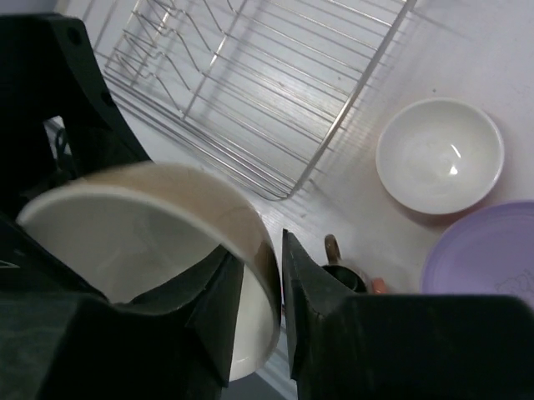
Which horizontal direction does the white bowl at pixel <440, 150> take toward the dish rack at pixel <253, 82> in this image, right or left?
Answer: Left
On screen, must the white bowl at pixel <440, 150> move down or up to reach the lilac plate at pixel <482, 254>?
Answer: Down
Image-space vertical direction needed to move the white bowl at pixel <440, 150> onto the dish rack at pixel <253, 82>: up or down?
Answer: Up
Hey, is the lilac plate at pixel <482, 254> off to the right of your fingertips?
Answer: Yes
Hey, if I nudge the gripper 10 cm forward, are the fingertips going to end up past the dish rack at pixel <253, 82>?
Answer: No
